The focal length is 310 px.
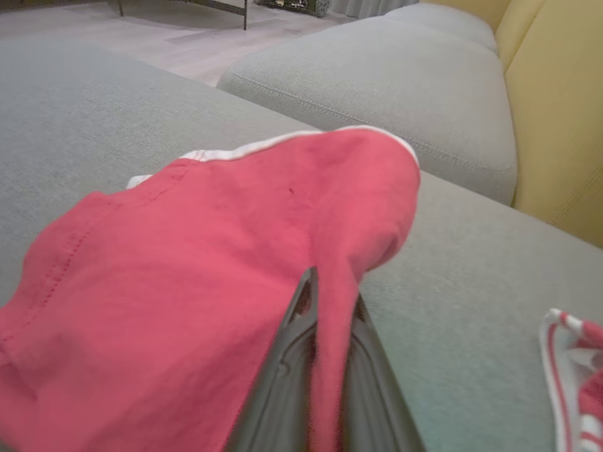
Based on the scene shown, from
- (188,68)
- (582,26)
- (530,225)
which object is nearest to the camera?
(530,225)

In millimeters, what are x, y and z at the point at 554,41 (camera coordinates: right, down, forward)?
(604, -446, 712)

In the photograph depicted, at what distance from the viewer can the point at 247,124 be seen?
0.327m

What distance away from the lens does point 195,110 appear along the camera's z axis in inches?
13.07

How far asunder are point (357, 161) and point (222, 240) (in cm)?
6.1

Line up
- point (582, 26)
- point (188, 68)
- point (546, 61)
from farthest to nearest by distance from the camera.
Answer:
point (188, 68)
point (546, 61)
point (582, 26)

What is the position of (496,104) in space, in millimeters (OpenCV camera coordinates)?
(419, -262, 652)

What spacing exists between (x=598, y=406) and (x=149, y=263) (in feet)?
0.694

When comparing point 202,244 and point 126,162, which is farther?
point 126,162

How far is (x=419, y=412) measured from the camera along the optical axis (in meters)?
0.134

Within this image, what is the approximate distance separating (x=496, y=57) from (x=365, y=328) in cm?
139.9

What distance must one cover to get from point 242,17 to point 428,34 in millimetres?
1837

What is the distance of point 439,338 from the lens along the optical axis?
0.164 m

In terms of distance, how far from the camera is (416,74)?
2.043 feet

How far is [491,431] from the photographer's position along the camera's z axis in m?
0.131

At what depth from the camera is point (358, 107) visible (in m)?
0.512

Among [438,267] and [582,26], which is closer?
[438,267]

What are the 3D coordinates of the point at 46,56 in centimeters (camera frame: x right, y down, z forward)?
(-30.8, -20.5, 39.7)

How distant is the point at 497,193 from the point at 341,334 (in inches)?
19.84

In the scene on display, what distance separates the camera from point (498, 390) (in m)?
0.145

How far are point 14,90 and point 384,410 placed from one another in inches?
16.60

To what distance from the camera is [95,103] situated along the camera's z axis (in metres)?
0.311
